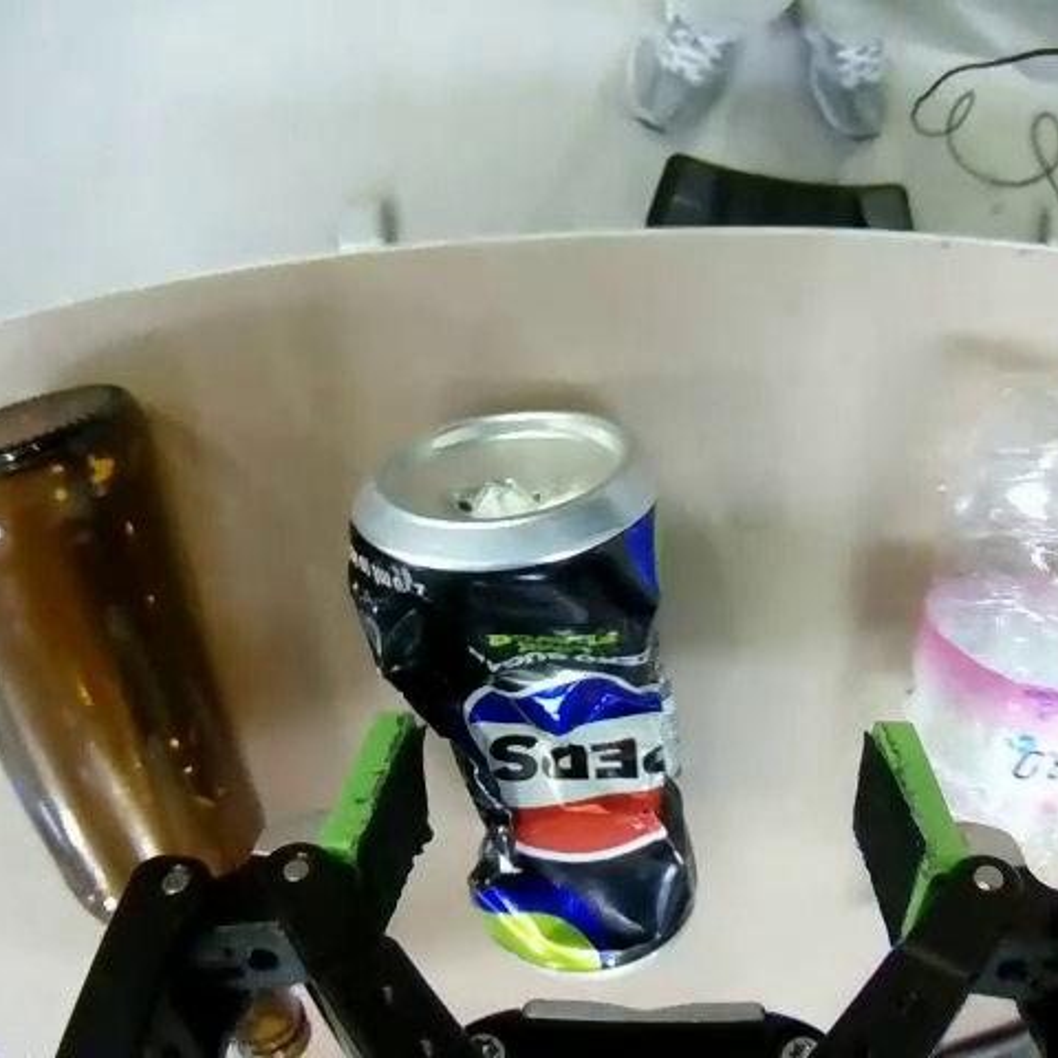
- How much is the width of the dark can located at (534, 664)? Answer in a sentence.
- The dark can located at (534, 664) has a width of 1.8 inches.
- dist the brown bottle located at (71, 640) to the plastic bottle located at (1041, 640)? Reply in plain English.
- Straight-line distance, the brown bottle located at (71, 640) to the plastic bottle located at (1041, 640): 7.0 inches.
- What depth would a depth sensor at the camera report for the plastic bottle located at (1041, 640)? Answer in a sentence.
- Seen from the camera, the plastic bottle located at (1041, 640) lies at a depth of 5.3 inches.
